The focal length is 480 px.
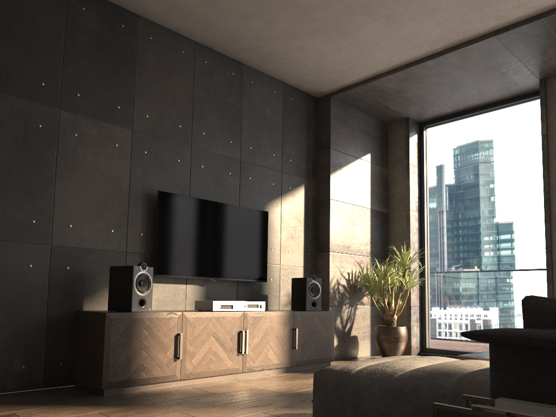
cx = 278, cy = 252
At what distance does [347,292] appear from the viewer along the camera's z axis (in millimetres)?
5570

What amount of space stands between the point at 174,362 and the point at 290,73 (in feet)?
10.7

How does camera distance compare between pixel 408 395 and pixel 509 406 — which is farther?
pixel 408 395

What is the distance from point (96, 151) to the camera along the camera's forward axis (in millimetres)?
3756

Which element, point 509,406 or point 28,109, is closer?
point 509,406

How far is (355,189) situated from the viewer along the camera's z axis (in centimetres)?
580

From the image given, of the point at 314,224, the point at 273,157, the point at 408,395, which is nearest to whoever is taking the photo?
the point at 408,395

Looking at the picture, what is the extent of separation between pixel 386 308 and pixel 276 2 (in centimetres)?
332

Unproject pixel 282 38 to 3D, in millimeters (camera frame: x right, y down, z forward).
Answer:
(43, -1973, 4428)

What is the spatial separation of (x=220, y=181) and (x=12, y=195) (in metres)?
1.84

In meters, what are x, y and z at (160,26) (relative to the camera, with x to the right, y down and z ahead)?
(-1.03, -1.99, 4.24)

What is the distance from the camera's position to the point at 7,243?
328 centimetres

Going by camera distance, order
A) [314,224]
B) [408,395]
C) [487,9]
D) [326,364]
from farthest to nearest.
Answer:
[314,224], [326,364], [487,9], [408,395]

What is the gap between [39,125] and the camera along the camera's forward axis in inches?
137

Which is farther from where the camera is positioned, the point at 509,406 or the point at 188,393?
the point at 188,393

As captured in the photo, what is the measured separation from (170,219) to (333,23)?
221cm

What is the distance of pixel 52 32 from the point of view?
3.58 metres

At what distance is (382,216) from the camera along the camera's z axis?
617 cm

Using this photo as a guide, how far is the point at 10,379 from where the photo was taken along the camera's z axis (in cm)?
324

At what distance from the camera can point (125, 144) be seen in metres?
3.93

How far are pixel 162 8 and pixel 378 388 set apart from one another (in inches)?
140

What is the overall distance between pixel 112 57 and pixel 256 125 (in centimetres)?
158

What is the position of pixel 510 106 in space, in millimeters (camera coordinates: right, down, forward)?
(2680, -1686, 5524)
